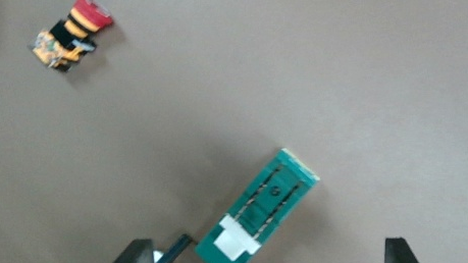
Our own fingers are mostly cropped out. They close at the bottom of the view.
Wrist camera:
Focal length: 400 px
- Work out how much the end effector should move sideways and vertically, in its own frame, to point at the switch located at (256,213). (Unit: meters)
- Left by 0.020 meters and down by 0.052 meters.
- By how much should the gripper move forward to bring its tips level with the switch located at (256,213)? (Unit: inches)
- About 6.8 inches.
